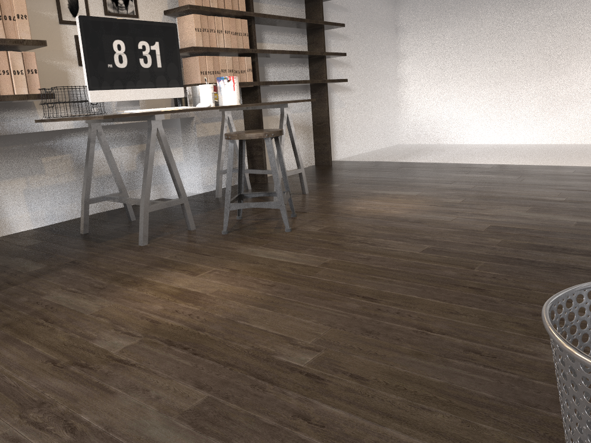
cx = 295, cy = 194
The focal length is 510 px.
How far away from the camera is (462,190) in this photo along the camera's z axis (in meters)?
3.39

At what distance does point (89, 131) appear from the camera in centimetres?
294

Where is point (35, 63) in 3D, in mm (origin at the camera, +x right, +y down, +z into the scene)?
(-1366, -692, 2686)

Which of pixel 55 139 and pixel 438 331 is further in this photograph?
pixel 55 139

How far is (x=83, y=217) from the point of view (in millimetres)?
2917

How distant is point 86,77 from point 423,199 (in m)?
2.06

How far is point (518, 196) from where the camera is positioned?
10.1 ft

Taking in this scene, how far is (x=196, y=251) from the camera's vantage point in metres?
2.41

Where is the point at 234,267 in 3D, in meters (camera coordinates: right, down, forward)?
(-0.25, 0.31, 2.14)

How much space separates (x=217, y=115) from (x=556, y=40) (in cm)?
366

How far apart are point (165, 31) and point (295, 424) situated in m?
2.58

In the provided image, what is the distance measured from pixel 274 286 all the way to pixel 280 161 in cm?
113

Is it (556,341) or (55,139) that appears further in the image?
(55,139)

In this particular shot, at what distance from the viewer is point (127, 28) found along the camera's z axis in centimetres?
286

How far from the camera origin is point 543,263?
1929 millimetres

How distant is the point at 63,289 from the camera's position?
2019 millimetres

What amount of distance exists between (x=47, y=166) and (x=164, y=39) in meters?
1.09

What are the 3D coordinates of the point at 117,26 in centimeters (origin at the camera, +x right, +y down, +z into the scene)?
(-98, -93, 281)

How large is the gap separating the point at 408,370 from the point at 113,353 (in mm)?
826

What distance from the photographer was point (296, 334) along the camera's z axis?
149 cm

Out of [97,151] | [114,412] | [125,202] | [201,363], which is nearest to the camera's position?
[114,412]

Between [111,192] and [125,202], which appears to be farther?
[111,192]

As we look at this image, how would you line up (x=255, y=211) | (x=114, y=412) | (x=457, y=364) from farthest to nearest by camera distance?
1. (x=255, y=211)
2. (x=457, y=364)
3. (x=114, y=412)
